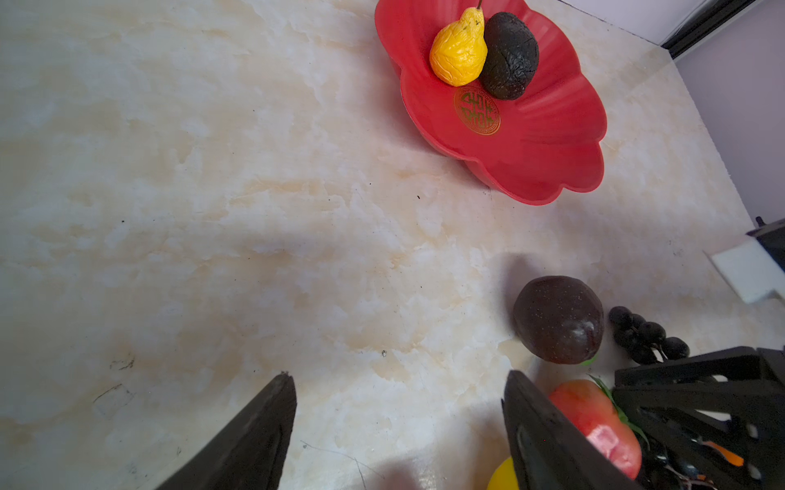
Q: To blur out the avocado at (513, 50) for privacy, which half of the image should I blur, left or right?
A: right
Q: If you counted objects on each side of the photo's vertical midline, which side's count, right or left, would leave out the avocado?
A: left
